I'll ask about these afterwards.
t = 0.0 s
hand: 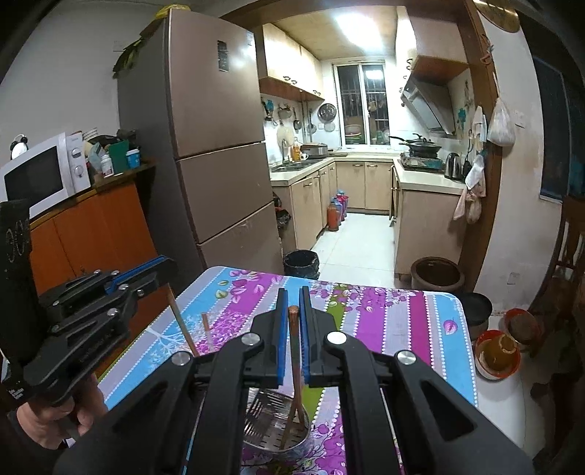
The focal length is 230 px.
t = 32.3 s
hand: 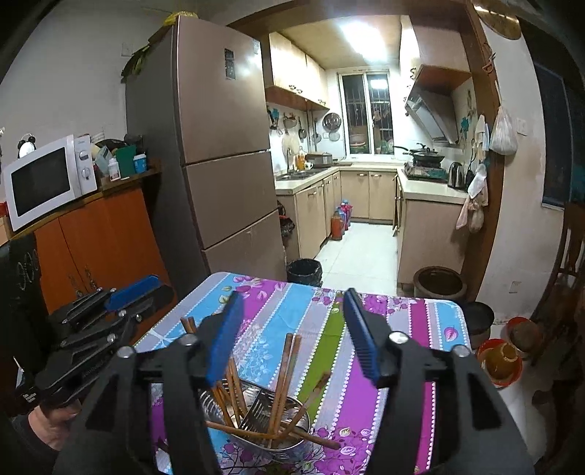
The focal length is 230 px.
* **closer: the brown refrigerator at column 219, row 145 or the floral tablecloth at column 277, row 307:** the floral tablecloth
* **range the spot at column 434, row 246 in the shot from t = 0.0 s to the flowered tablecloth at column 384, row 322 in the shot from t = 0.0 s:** 1.26 meters
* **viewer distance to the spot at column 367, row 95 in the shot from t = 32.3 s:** 2.70 meters
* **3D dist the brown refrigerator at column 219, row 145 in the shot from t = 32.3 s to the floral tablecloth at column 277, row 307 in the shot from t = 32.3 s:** 0.69 meters
